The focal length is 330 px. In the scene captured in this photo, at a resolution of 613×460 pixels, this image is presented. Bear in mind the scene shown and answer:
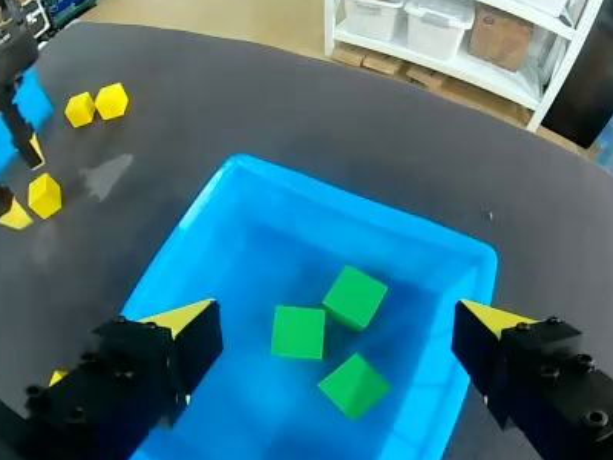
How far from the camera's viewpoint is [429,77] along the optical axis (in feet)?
4.34

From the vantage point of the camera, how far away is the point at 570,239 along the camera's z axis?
0.734 ft

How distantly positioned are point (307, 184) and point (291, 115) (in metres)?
0.15

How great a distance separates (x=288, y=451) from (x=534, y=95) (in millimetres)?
1562

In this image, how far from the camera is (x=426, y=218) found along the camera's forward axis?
0.25m

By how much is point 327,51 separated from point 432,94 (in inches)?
54.54

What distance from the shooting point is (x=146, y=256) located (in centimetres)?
24.8

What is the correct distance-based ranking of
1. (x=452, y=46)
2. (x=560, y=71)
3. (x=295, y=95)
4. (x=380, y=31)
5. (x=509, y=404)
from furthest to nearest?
(x=380, y=31) → (x=452, y=46) → (x=560, y=71) → (x=295, y=95) → (x=509, y=404)

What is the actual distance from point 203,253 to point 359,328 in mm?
108

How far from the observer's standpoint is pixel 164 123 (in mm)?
320

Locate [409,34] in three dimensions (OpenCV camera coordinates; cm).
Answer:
(44.2, -86.6, 119.6)

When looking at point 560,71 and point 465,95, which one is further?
point 465,95

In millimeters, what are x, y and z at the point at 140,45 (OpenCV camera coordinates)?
(-285, -287, 417)

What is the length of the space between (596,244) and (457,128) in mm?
190

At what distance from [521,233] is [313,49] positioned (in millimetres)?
1633

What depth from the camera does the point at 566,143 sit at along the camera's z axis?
115.0cm

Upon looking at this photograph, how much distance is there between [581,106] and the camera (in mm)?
988

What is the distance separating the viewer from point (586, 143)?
1102mm

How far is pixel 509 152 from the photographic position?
0.892 ft

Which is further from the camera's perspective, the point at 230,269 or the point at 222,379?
the point at 230,269

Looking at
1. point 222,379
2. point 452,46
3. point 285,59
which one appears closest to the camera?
point 222,379

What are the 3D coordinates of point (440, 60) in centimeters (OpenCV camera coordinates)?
(59.0, -75.7, 122.1)

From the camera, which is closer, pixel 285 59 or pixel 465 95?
pixel 285 59
